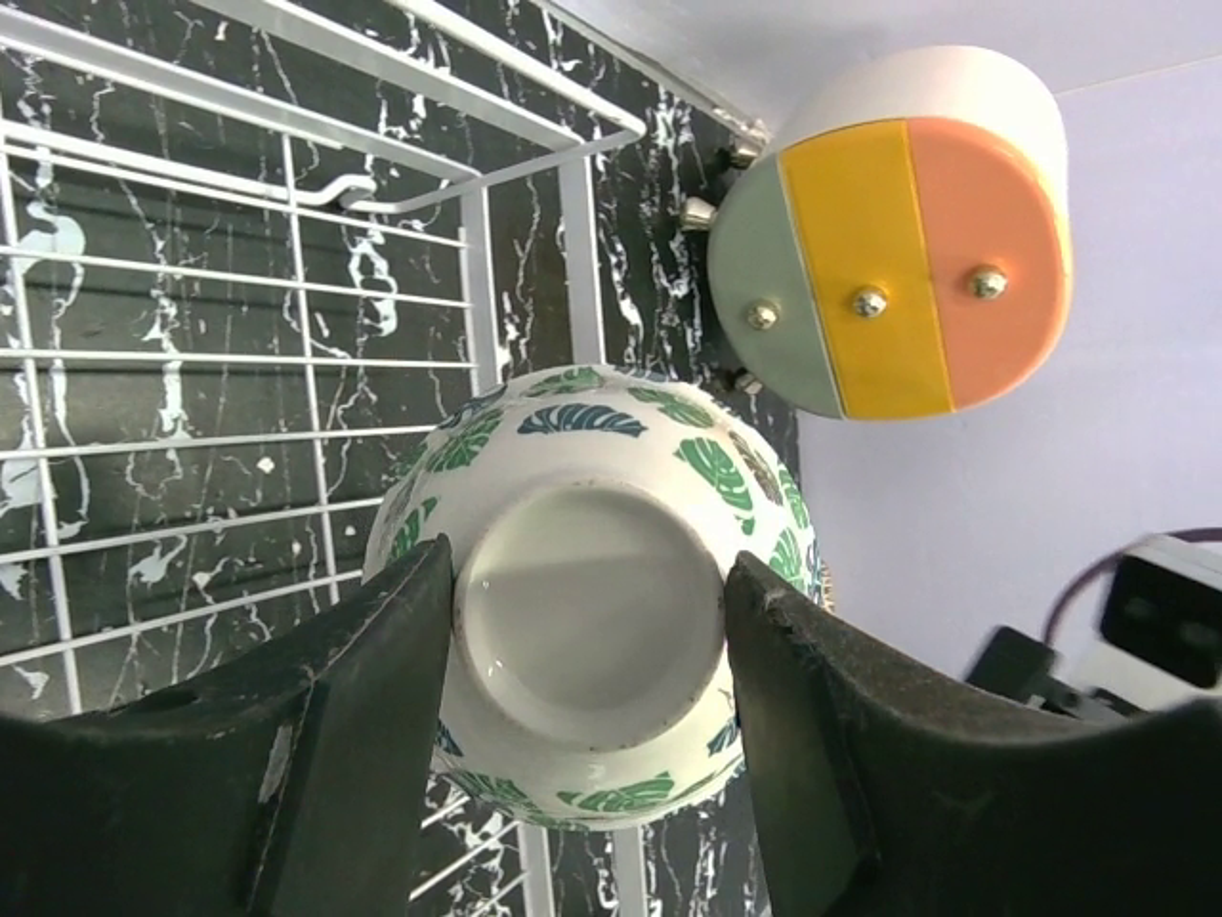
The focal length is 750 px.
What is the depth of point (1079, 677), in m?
0.280
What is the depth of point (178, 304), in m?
0.266
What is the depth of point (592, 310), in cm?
29.5
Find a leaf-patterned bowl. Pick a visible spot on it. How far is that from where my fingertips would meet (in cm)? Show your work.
Where the fingertips would meet: pixel (588, 558), depth ~ 14.9 cm
Leaf-patterned bowl: pixel (600, 495), depth ~ 14.5 cm
Forward = object depth - fingertip depth = 14.5 - 14.9 = -0.4 cm
Right of the fingertips ~ 0.2 cm
Down from the fingertips ~ -1.3 cm
Straight-line distance = sqrt(forward**2 + right**2 + down**2) = sqrt((-0.4)**2 + 0.2**2 + (-1.3)**2) = 1.4 cm
